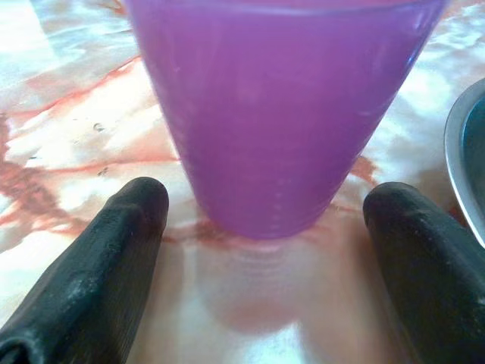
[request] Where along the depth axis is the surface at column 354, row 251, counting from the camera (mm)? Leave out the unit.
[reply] 109
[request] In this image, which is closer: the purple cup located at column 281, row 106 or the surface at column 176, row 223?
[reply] purple cup located at column 281, row 106
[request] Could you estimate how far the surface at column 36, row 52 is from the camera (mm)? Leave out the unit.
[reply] 223
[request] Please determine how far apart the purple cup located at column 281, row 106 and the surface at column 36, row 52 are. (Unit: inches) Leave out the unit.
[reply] 9
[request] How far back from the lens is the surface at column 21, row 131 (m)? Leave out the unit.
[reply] 0.16
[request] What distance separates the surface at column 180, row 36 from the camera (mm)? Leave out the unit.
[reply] 54
